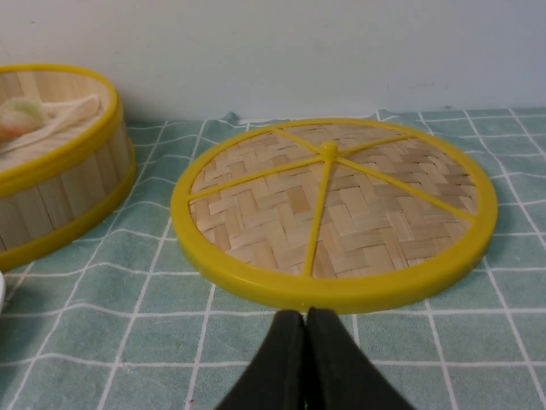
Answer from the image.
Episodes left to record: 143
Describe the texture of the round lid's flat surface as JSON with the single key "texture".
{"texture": "woven strips"}
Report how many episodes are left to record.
143 episodes
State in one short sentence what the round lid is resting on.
The round lid is resting on a green cloth with pale lines.
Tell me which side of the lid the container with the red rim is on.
Left side, but its rim is yellow.
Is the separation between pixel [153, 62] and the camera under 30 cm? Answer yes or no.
No
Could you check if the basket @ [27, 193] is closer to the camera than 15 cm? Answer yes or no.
No
